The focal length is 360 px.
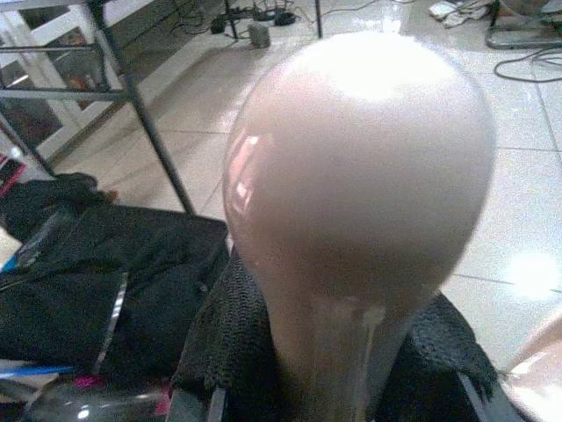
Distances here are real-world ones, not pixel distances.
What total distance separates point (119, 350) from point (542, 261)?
2.999ft

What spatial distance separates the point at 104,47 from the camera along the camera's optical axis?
72.2 centimetres

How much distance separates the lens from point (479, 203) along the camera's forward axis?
64mm

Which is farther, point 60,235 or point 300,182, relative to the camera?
point 60,235

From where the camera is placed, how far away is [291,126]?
0.191ft

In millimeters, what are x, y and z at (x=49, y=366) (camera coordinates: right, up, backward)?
(-348, -228, -534)

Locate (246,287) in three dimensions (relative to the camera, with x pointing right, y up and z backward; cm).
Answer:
(-0.6, -1.3, -6.1)

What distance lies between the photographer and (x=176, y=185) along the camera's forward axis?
99.1 centimetres

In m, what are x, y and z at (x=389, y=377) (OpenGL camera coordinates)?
(0.018, -0.028, -0.061)

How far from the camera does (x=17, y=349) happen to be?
1.746ft

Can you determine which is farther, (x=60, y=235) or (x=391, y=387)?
(x=60, y=235)

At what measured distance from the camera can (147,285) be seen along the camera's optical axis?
603mm

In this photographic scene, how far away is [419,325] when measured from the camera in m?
0.060

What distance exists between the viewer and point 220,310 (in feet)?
0.198

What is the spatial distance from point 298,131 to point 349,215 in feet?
0.052

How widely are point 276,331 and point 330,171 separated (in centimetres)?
2.7

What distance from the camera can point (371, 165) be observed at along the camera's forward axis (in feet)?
0.181

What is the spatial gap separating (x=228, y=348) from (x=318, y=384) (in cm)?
1.6

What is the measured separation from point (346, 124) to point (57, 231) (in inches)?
37.74

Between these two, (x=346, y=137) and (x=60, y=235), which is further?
(x=60, y=235)
